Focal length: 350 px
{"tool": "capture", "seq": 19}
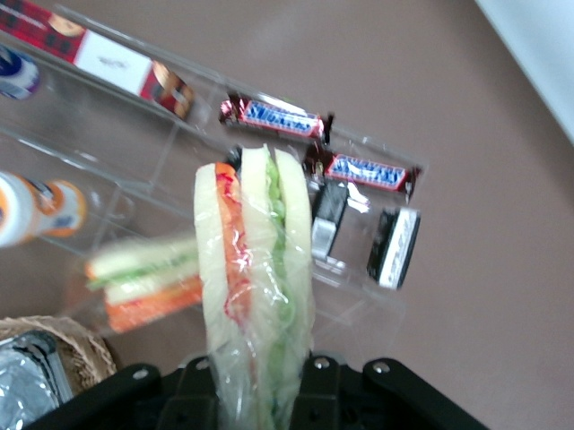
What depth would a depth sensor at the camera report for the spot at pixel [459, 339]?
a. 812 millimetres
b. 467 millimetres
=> b.
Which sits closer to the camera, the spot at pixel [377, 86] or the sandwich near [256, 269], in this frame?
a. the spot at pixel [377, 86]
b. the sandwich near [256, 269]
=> b.
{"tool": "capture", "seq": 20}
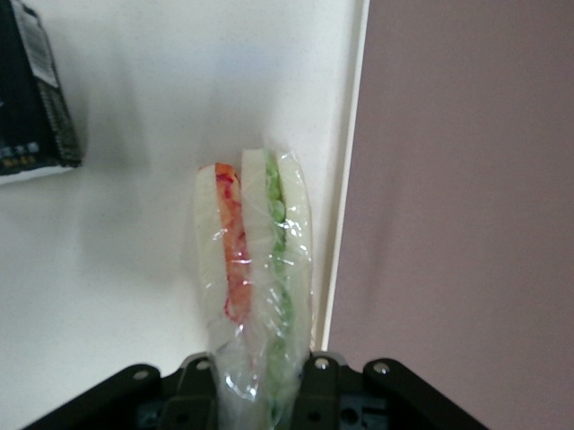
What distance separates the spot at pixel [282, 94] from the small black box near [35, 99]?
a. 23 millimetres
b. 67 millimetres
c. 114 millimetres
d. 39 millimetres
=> c.
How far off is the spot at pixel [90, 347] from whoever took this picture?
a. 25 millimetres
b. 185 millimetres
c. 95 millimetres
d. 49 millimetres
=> b.
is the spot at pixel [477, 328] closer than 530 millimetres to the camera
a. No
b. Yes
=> b.
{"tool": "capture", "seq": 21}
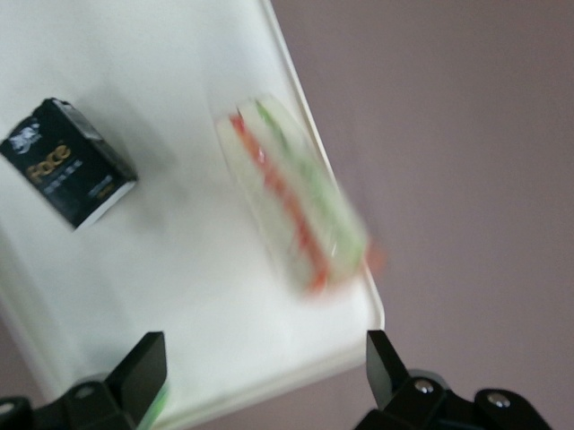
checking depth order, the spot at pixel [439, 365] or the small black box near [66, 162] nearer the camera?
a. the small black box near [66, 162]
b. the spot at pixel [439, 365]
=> a.
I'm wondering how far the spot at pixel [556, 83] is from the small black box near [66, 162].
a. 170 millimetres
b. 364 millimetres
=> b.
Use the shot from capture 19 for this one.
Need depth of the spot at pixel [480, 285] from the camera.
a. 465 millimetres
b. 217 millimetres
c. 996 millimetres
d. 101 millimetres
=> a.
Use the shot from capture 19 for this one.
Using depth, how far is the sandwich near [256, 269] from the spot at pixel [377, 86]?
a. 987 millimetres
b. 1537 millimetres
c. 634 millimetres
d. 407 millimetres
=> d.
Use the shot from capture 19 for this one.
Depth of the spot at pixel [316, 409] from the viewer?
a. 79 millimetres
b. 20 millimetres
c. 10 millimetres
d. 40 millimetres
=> a.
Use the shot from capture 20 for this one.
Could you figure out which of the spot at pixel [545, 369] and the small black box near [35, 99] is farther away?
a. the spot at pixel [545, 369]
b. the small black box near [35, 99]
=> a.
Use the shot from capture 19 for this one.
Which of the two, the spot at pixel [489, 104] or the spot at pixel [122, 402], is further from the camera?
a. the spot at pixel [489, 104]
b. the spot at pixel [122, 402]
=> a.
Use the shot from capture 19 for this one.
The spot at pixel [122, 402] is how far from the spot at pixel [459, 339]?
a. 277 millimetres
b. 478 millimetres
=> b.
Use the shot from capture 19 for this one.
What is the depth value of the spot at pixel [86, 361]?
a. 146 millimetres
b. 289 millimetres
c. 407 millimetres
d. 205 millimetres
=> c.
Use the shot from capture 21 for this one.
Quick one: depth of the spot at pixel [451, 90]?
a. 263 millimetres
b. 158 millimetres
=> a.
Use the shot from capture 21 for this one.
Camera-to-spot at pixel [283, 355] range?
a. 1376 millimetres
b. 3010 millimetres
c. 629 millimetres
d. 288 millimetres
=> d.
